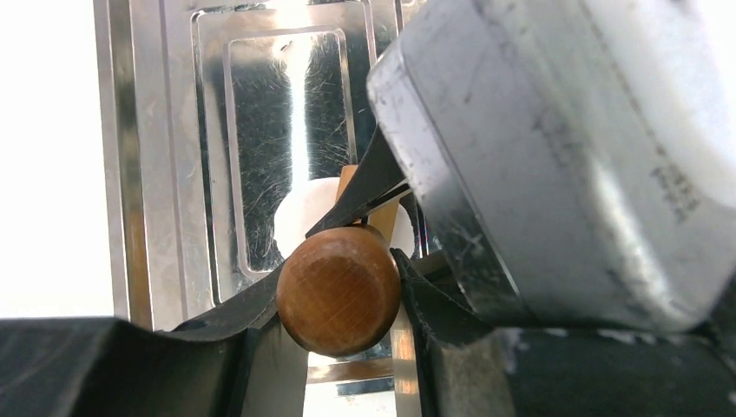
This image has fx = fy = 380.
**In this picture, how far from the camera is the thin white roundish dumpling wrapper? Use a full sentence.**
The distance between the lens and the thin white roundish dumpling wrapper is 0.269 m.

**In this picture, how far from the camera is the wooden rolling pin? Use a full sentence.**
The distance between the lens and the wooden rolling pin is 0.091 m.

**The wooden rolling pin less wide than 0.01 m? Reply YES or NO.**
NO

